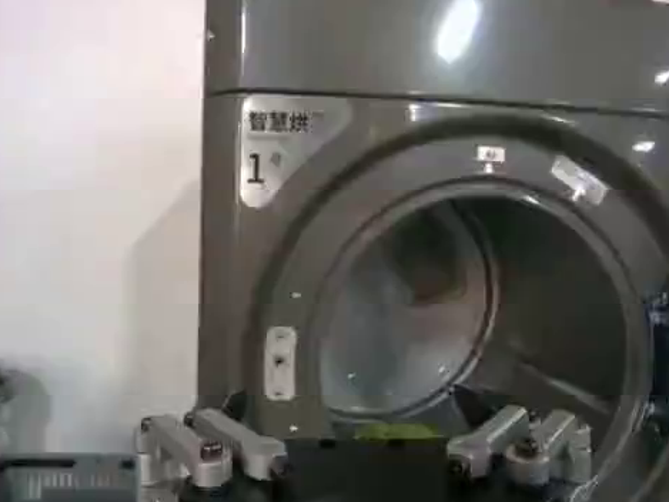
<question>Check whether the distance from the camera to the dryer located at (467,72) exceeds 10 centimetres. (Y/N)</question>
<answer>Y.</answer>
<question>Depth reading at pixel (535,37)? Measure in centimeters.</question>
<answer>21.1 centimetres.</answer>
